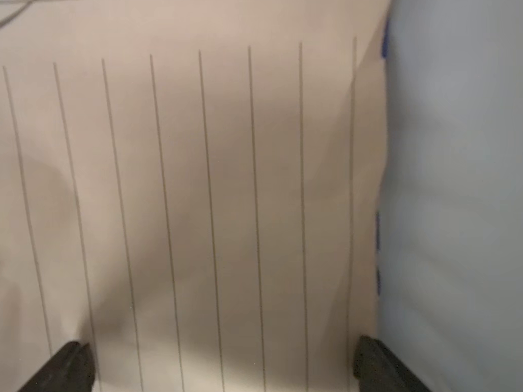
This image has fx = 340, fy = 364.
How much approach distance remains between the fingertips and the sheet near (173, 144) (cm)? Roughly 1.9 centimetres.
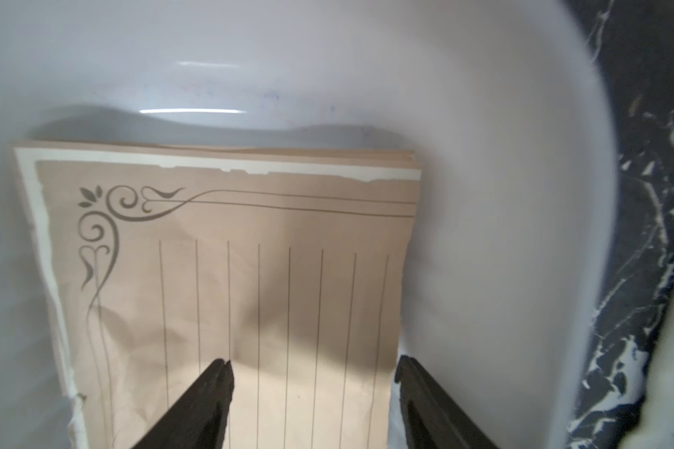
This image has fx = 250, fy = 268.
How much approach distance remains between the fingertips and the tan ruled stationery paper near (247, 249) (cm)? Roughly 2.1 centimetres.
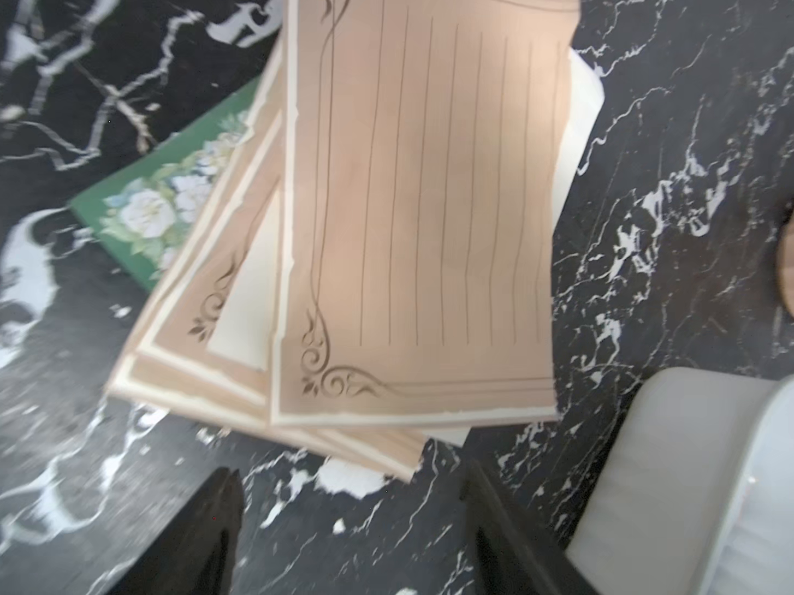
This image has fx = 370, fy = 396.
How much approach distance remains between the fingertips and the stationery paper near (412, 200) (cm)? Roughly 9.7 centimetres.
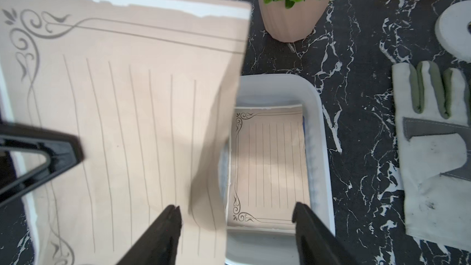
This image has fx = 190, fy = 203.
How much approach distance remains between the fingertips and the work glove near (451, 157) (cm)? Roughly 15.4 centimetres.
